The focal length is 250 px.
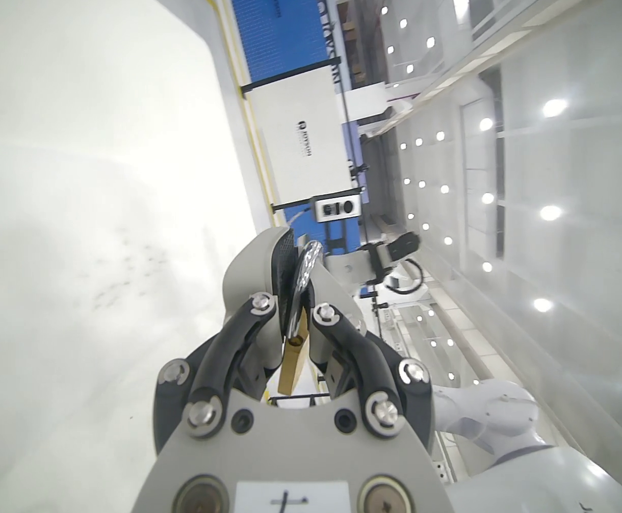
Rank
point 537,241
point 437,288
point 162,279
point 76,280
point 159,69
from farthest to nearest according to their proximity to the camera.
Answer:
point 437,288
point 537,241
point 159,69
point 162,279
point 76,280

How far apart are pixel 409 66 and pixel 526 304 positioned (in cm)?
518.7

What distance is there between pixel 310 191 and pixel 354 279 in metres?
2.826

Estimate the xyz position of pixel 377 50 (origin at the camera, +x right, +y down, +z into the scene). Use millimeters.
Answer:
(1487, -4621, 5236)

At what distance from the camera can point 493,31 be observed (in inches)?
123.34

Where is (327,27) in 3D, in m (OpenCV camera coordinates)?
(0.171, -2.299, 2.304)

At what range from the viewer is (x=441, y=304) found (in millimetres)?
5863

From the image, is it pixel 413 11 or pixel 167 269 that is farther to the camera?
pixel 413 11

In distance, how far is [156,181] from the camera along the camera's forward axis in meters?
0.290

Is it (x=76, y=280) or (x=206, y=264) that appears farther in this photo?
(x=206, y=264)

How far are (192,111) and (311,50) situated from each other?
2.760m

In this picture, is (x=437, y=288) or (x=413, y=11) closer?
(x=413, y=11)

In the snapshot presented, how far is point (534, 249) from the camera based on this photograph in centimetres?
393.9

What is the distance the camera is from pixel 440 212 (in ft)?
19.374

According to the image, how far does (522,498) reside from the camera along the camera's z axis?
0.294 metres

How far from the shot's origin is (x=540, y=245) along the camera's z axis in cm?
382.5

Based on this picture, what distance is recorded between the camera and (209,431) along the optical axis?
55 millimetres

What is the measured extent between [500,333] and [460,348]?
35.15 inches

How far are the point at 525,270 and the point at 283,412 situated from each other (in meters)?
5.552

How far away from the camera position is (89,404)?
18.2 cm

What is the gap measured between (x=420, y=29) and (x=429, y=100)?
1.298m

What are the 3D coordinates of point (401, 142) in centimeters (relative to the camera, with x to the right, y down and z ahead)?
(242.9, -304.7, 651.1)

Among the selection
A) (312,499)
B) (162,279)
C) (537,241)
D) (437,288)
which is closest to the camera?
(312,499)
